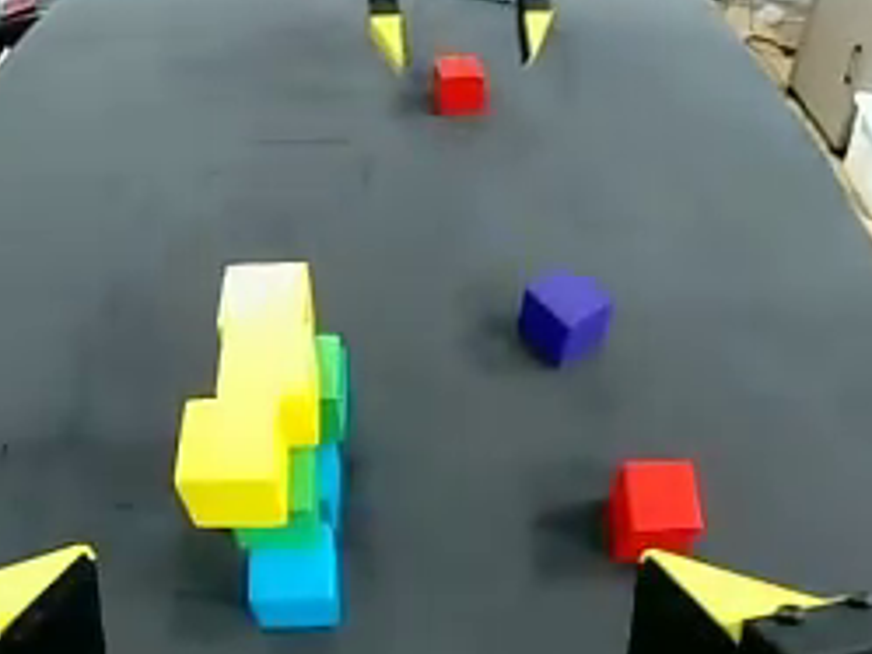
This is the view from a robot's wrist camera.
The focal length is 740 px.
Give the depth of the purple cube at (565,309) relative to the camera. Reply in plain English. Measured from the camera, the purple cube at (565,309) is 33.2 cm away.
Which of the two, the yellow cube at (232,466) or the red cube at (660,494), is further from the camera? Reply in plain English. Of the yellow cube at (232,466) and the red cube at (660,494), the camera is farther from the red cube.
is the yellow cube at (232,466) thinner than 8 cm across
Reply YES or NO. YES
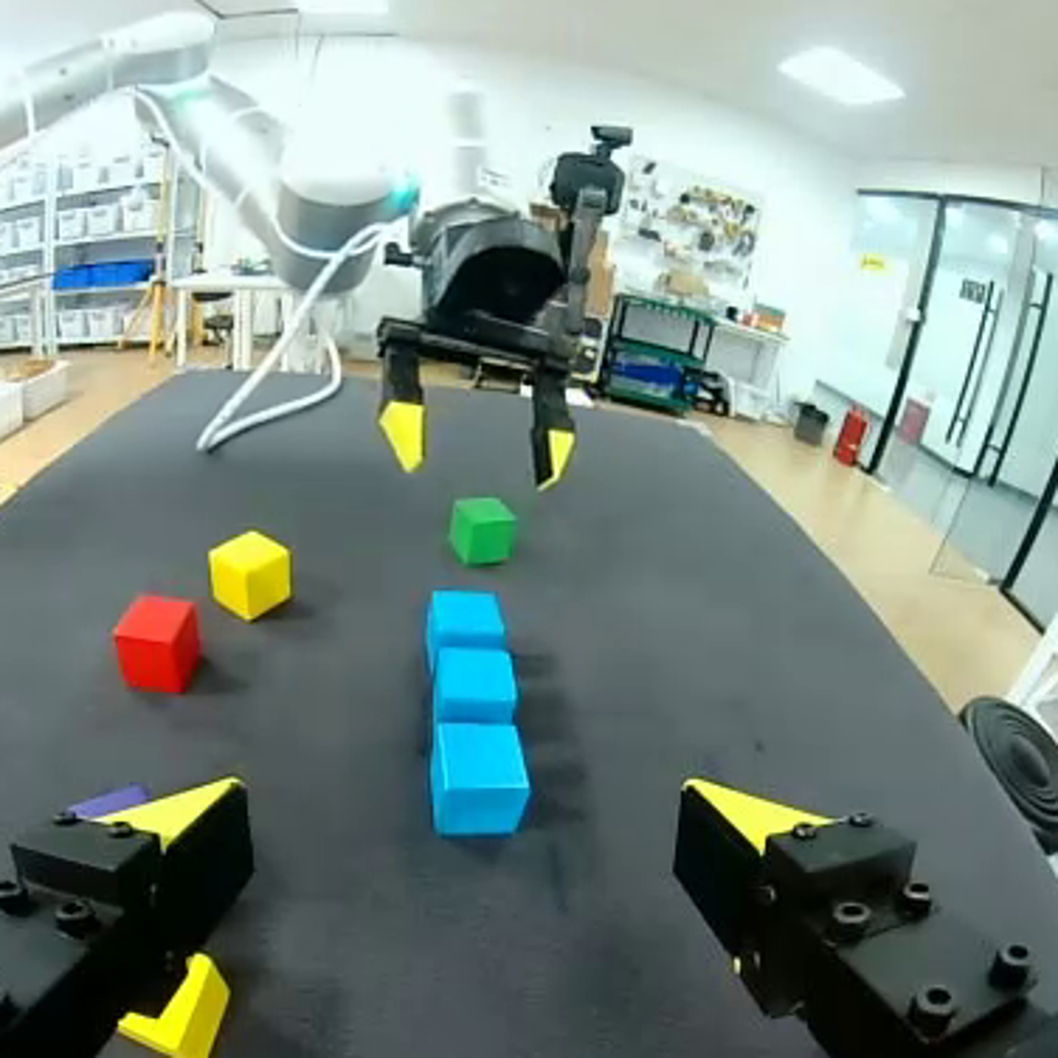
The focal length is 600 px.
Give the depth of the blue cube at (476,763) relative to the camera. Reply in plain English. Measured from the camera, the blue cube at (476,763) is 19.7 cm away.
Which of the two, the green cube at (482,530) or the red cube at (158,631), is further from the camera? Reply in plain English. Of the green cube at (482,530) and the red cube at (158,631), the camera is farther from the green cube.
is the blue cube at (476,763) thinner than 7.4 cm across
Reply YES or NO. YES
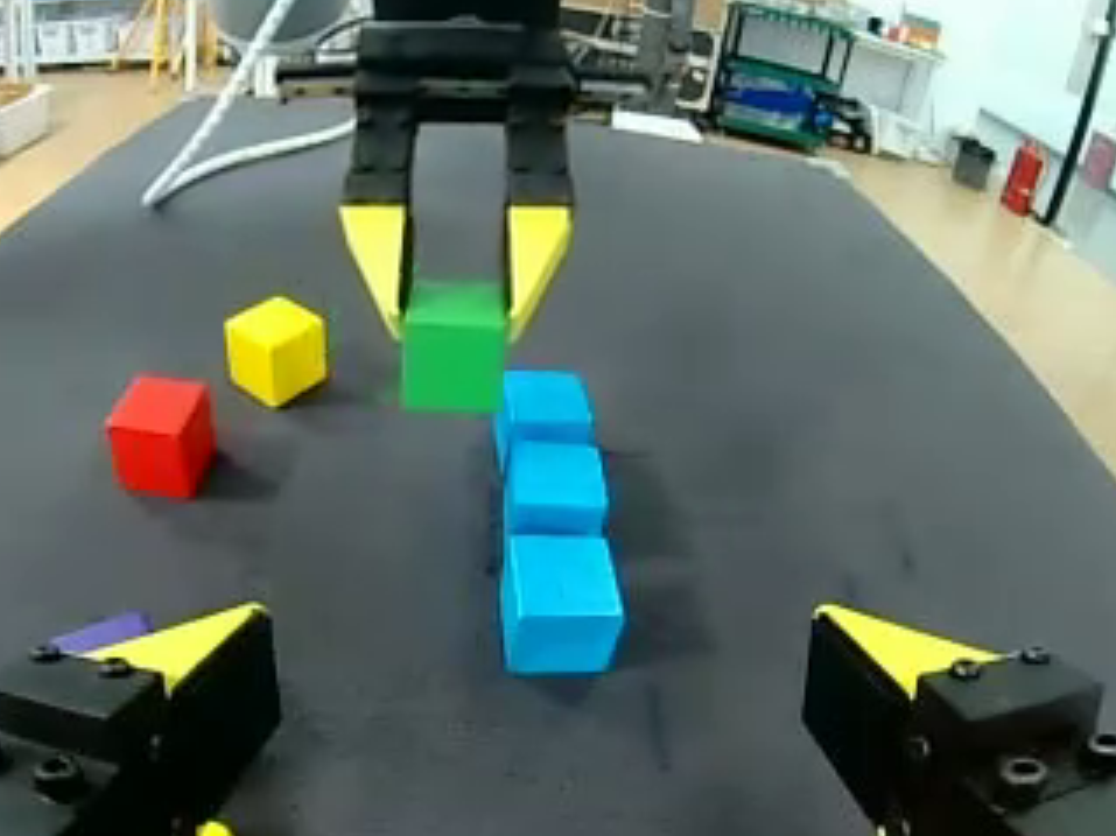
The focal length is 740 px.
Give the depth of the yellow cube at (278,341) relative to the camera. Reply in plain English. Measured from the camera, the yellow cube at (278,341) is 27.3 cm away.
